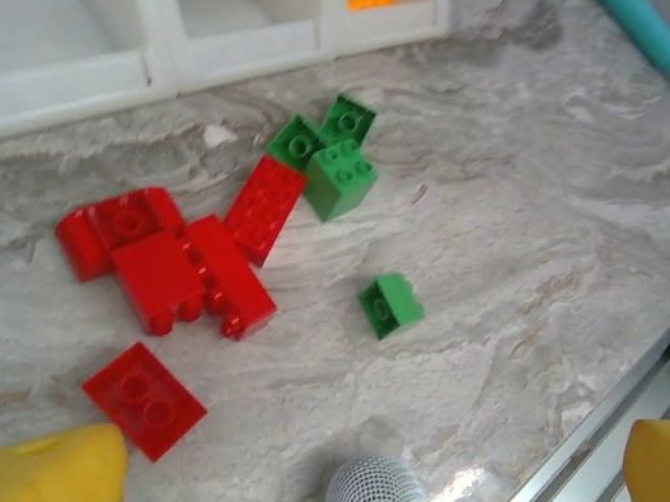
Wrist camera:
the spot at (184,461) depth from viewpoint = 10 in.
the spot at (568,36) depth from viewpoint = 22 in.
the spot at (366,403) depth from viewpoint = 11 in.
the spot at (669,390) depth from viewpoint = 15 in.
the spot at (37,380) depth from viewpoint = 10 in.
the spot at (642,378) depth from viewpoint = 14 in.
